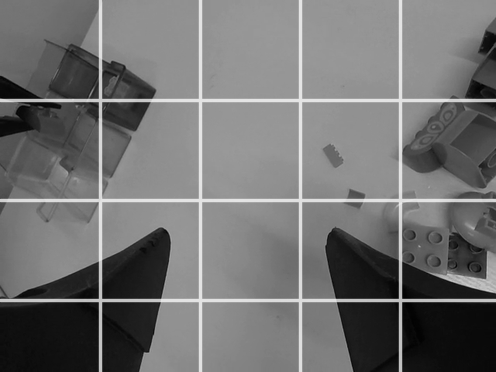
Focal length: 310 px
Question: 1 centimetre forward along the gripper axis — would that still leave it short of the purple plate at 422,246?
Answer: Yes

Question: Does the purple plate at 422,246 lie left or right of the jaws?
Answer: right

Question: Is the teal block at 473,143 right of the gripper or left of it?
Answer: right

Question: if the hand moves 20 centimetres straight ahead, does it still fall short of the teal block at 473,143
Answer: No

